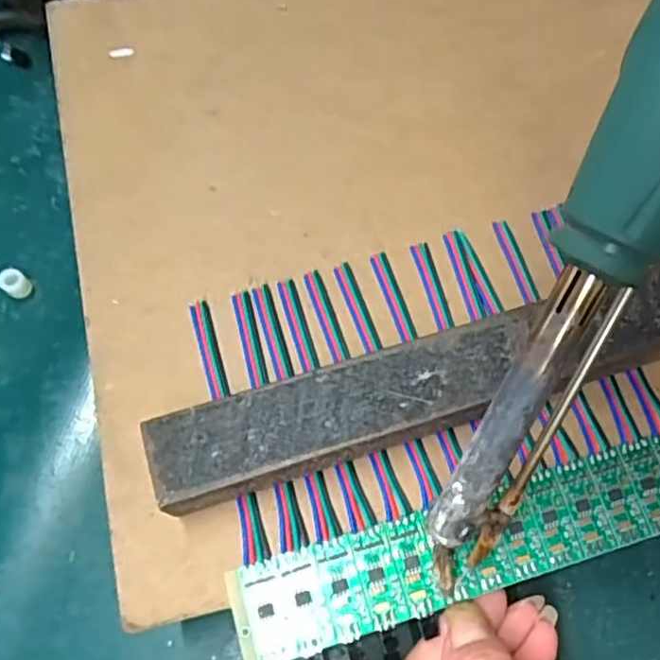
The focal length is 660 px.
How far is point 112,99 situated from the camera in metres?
0.299

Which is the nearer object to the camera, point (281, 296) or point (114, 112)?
point (281, 296)

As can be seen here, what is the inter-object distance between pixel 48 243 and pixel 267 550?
174 mm

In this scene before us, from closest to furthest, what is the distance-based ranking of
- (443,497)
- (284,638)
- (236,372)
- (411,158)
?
(443,497) < (284,638) < (236,372) < (411,158)

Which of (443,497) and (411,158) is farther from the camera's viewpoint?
(411,158)

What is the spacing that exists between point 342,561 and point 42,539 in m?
0.120

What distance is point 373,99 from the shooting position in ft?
0.935

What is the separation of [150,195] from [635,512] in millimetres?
212

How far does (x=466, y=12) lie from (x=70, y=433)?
0.778ft

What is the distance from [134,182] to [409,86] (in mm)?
114

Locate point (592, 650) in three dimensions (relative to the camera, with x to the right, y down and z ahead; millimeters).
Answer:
(96, 118, 215)

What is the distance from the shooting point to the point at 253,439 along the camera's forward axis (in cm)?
21.4

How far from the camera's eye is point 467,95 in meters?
0.282

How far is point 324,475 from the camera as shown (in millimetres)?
221

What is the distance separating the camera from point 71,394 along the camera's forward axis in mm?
283

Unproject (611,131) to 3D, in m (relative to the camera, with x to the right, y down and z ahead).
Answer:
(0.066, -0.045, 0.152)

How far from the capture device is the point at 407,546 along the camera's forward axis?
0.681 ft

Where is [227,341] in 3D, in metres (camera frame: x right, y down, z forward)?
(-0.033, 0.007, 0.248)

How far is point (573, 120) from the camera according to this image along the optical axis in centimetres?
26.9

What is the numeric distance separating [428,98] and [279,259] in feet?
0.301

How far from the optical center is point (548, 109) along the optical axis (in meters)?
0.275

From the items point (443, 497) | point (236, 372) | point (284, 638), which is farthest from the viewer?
point (236, 372)
